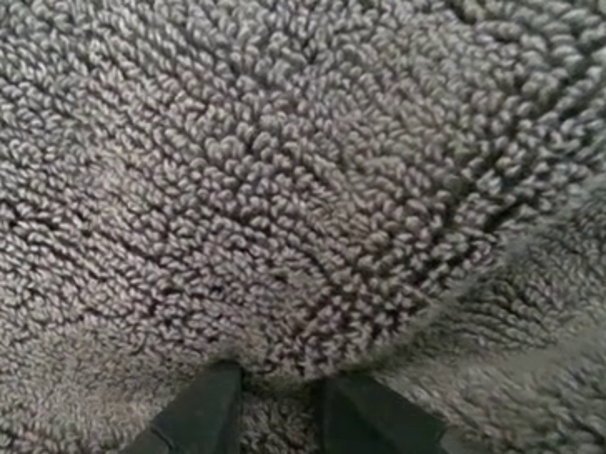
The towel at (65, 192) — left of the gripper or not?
yes
